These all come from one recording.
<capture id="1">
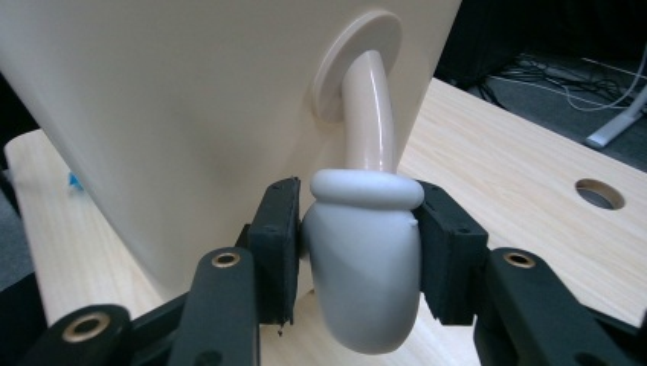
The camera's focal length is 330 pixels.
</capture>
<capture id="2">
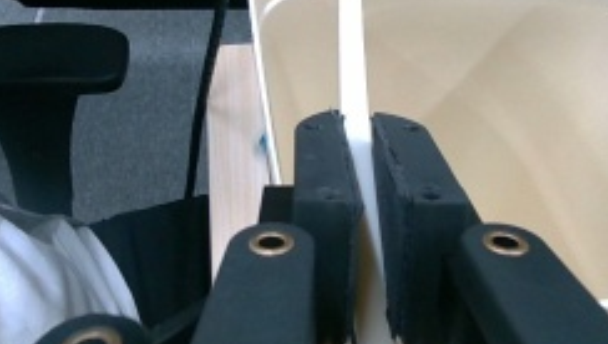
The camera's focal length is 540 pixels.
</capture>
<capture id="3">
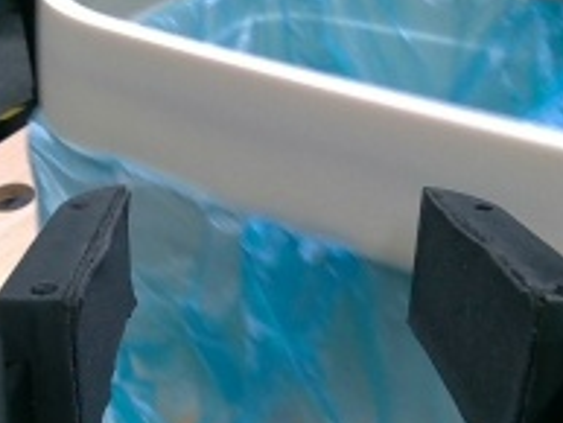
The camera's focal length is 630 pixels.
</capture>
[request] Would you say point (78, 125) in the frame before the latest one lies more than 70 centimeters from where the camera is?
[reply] yes
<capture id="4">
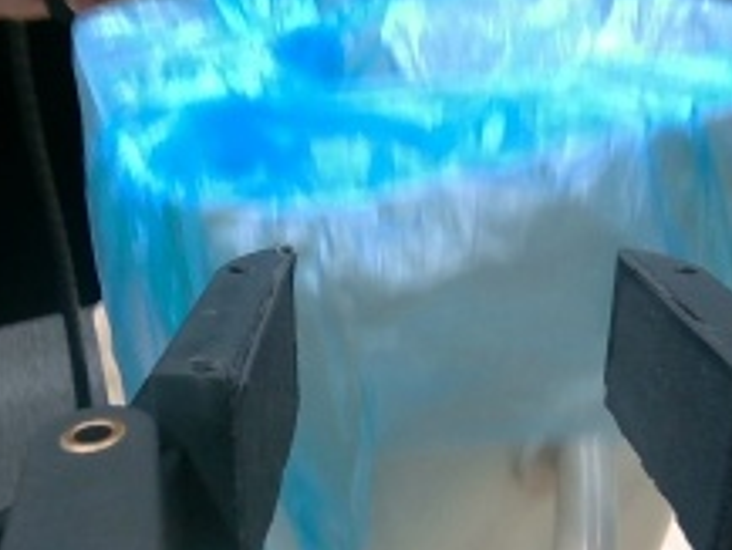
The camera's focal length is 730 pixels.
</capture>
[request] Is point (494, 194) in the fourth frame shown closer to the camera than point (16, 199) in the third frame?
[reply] yes
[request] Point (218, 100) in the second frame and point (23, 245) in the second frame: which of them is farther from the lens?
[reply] point (218, 100) in the second frame
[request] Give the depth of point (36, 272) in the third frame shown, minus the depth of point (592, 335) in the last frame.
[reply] -8 centimeters
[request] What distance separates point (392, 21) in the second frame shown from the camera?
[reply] 21 centimeters
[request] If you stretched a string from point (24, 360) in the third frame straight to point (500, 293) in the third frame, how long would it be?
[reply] 6 centimeters
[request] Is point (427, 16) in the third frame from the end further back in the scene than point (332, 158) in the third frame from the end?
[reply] yes
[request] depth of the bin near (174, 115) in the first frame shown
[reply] 7 centimeters
